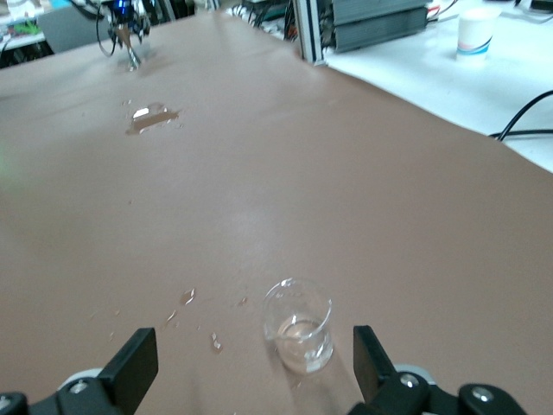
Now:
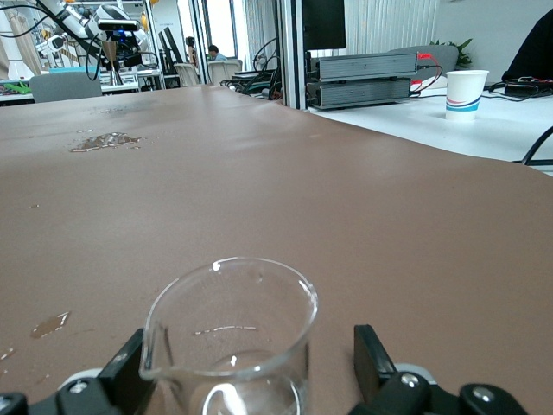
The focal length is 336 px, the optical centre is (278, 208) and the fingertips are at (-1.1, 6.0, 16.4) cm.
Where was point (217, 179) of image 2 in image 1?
[256, 165]
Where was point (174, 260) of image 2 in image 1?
[244, 248]
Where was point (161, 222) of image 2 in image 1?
[225, 214]
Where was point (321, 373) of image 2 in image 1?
[337, 335]
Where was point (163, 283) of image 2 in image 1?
[241, 267]
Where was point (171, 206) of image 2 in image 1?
[228, 197]
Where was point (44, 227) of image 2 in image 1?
[147, 223]
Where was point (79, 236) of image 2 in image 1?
[174, 230]
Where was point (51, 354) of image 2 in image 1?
[196, 313]
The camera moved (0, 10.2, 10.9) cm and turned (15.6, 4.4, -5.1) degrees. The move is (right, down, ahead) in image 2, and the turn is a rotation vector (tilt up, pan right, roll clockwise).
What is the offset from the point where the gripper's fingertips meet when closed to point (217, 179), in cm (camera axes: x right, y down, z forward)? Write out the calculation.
Same point in image 1: (256, 165)
Lens distortion: small
With the camera's turn undone = (256, 165) rotated by (-15.6, -4.4, 5.1) degrees = (230, 254)
Parallax in y = 254 - 179 = 75 px
Pixels from centre = 254 - 208 = 46 px
Depth = (focal length * move down - pixels from centre * move ahead) / parallax = (336 * 10.2 - 46 * 10.9) / 75 = (3427.2 - 501.4) / 75 = 2925.8 / 75 = 39.0 cm
Right of the camera = (x - centre x) * depth / focal length = (217 - 278) * 39.0 / 336 = -7.1 cm
Down from the camera = (y - centre y) * depth / focal length = (179 - 208) * 39.0 / 336 = -3.4 cm
From the fingertips = (right, down, depth) - fingertips = (-7.1, -3.4, 39.0) - (-1.1, 6.0, 16.4) = (-6.0, -9.4, 22.6) cm
Between the fingers? no
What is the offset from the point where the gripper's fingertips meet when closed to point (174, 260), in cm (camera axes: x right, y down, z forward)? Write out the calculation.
Same point in image 1: (244, 248)
Lens distortion: small
With the camera's turn undone = (244, 248) rotated by (-15.6, -4.4, 5.1) degrees = (206, 343)
Parallax in y = 343 - 260 = 83 px
Pixels from centre = 343 - 208 = 135 px
Depth = (focal length * move down - pixels from centre * move ahead) / parallax = (336 * 10.2 - 135 * 10.9) / 83 = (3427.2 - 1471.5) / 83 = 1955.7 / 83 = 23.6 cm
Right of the camera = (x - centre x) * depth / focal length = (174 - 278) * 23.6 / 336 = -7.3 cm
Down from the camera = (y - centre y) * depth / focal length = (260 - 208) * 23.6 / 336 = 3.7 cm
From the fingertips = (right, down, depth) - fingertips = (-7.3, 3.7, 23.6) - (-1.1, 6.0, 16.4) = (-6.2, -2.3, 7.2) cm
Between the fingers? no
